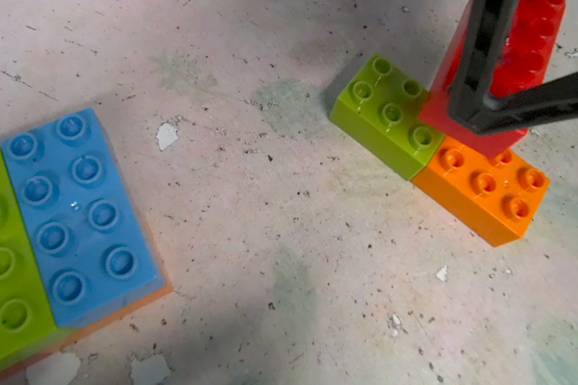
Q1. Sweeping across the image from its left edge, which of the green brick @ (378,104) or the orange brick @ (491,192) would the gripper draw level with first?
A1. The green brick

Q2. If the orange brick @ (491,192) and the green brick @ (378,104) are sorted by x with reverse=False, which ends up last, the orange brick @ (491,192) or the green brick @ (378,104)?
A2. The orange brick

